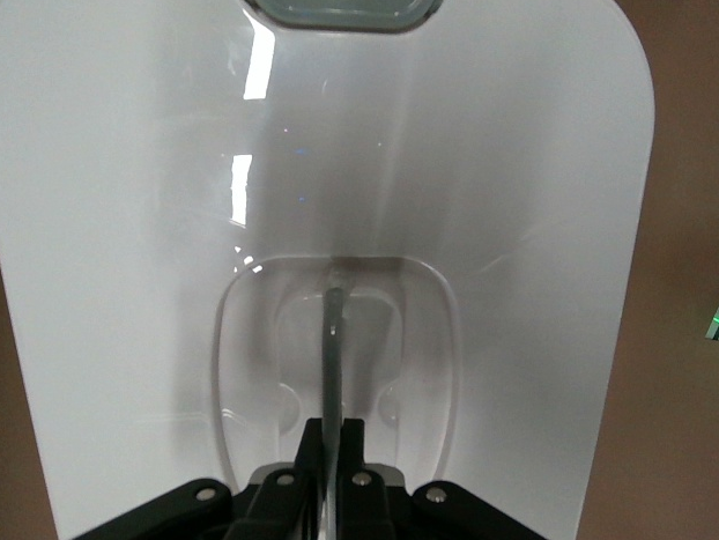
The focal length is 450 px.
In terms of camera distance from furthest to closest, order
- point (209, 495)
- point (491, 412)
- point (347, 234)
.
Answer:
point (491, 412)
point (347, 234)
point (209, 495)

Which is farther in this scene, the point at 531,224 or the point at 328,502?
the point at 531,224

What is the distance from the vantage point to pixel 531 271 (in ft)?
0.689

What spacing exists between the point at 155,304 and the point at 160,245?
25 mm

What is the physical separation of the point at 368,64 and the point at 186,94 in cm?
7.1

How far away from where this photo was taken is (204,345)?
184mm

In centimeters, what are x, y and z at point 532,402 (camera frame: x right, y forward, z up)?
(9.1, 23.4, -7.0)

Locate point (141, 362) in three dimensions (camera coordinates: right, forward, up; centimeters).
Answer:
(-9.2, 18.9, -3.9)

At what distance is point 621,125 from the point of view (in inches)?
7.57

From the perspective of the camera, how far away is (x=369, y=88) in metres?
0.176

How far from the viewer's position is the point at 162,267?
179 mm

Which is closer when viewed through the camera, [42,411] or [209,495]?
[209,495]

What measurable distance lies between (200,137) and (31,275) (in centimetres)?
9.2

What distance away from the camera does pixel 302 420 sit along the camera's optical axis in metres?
0.186

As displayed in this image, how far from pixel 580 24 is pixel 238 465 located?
0.231 m

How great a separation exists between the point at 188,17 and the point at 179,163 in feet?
0.172

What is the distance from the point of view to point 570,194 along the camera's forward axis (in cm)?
20.1

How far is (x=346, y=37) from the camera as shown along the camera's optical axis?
17.0cm

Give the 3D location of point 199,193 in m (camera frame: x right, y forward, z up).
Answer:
(-0.062, 0.173, 0.029)

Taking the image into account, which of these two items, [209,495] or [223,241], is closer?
[209,495]

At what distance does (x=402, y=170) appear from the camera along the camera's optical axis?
0.182 meters

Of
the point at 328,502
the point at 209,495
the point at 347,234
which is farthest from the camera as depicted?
the point at 347,234

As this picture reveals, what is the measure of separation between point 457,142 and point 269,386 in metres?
0.128
